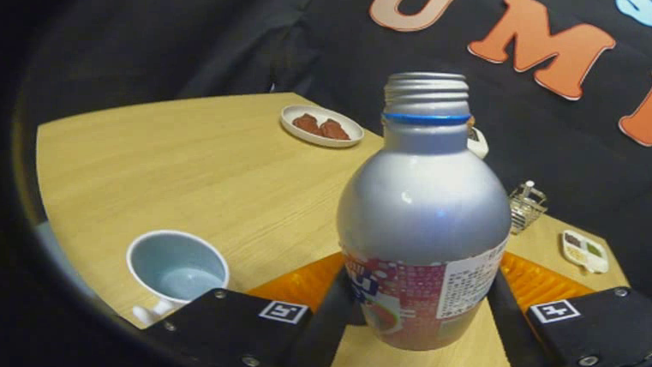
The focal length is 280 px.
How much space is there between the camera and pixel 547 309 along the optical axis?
62 mm

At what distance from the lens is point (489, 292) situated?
4.21 inches

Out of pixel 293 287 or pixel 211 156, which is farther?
pixel 211 156

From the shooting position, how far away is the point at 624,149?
0.418 metres

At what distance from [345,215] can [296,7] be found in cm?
111.3

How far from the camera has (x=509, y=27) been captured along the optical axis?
1.735 ft

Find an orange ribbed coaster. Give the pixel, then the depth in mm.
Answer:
(291, 285), 119 mm

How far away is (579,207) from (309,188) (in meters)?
0.766

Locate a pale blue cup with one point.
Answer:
[177, 267]

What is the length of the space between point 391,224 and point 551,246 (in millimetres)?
669

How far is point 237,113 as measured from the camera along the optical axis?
679 millimetres

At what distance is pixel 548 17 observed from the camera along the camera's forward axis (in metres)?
0.440

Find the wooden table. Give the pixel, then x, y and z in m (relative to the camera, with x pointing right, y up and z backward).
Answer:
(200, 170), at (-0.214, 0.016, -0.428)

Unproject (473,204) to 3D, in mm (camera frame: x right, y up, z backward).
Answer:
(48, -9, -82)

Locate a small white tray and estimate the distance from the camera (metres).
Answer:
(585, 251), 0.456 metres

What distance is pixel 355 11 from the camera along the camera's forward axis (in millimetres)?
826

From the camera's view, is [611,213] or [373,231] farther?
[611,213]

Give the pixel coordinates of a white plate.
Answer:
(320, 127)

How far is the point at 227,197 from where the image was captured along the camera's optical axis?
39.6cm

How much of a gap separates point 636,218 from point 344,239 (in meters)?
0.973

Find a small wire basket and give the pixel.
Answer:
(526, 205)

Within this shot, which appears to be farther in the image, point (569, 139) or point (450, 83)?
point (569, 139)

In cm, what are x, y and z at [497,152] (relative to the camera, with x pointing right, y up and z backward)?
(48.8, 9.6, -67.9)
